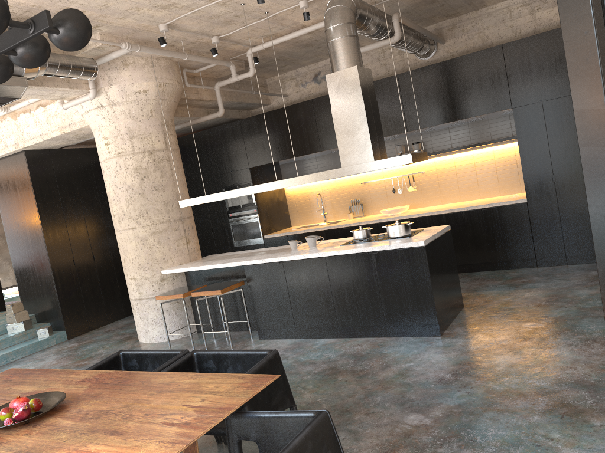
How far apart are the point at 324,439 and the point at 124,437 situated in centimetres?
86

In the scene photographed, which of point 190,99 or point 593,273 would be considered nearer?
point 593,273

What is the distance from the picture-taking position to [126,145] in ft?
22.2

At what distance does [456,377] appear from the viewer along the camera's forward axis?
160 inches

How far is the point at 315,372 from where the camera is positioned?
4743 millimetres

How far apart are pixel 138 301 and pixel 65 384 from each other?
12.7 ft

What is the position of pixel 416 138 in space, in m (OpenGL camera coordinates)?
(1.89, 1.45, -8.66)

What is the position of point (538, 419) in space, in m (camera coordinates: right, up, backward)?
(1.45, -1.18, -3.22)

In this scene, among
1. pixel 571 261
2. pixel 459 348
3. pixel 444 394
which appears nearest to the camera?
pixel 444 394

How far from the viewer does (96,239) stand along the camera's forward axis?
890cm

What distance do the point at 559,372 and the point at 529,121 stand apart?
13.4 feet

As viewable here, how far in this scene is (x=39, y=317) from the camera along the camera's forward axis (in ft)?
27.8

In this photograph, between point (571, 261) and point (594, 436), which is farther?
point (571, 261)

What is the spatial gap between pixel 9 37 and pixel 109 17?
362cm

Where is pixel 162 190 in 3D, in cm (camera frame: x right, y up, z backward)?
(-185, 47, -691)

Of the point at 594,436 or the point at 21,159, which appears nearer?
the point at 594,436

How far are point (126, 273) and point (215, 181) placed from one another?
300 cm

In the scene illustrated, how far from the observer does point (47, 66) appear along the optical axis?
532 cm

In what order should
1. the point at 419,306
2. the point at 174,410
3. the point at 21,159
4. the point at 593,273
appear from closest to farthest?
the point at 174,410, the point at 419,306, the point at 593,273, the point at 21,159

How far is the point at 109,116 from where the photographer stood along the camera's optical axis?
671 cm

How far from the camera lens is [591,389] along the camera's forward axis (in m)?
3.46

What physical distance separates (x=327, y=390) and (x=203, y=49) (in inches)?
200

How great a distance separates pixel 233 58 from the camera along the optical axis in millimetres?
8002
